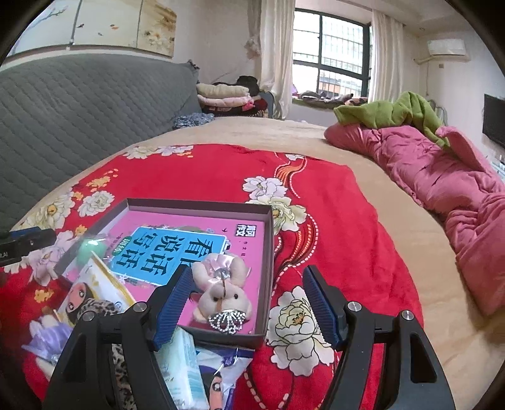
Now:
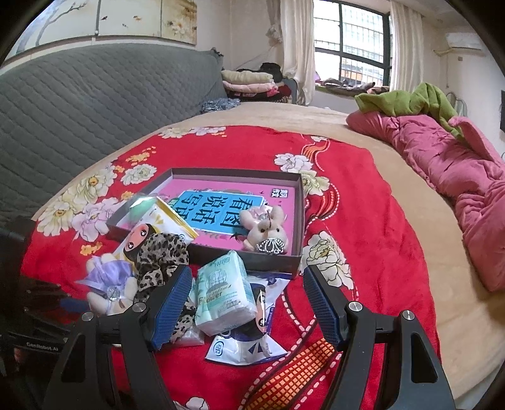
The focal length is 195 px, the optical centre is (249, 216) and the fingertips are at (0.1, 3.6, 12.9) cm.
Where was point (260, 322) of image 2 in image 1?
out of view
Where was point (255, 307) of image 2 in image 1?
[206, 403]
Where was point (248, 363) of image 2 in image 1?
out of view
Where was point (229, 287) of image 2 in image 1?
[171, 381]
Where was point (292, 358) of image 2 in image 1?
out of view
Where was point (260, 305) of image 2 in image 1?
[214, 394]
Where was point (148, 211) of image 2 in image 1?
[86, 265]
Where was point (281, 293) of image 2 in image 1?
[243, 371]
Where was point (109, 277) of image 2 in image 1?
[50, 345]
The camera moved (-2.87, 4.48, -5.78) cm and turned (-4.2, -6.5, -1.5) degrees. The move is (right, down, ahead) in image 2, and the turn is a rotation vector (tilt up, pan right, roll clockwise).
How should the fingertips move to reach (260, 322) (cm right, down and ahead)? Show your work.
In image 1: out of view, so can't triangulate
Depth by eye ≈ 15.9 cm
Right of the camera ≈ 1.0 cm
Down from the camera ≈ 9.7 cm
Offset = (right, down, depth) − fingertips = (1.0, 9.7, 15.9) − (0.1, 3.6, 12.9) = (0.9, 6.1, 3.0) cm
Between the fingers? no
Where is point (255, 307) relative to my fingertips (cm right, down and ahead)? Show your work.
In image 1: (206, 403)
Lens distortion: too large to triangulate
Depth by eye ≈ 15.3 cm
Right of the camera ≈ 0.6 cm
Down from the camera ≈ 7.8 cm
Offset = (right, down, depth) − fingertips = (0.6, 7.8, 15.3) − (0.1, 3.6, 12.9) = (0.5, 4.2, 2.4) cm
Between the fingers? no
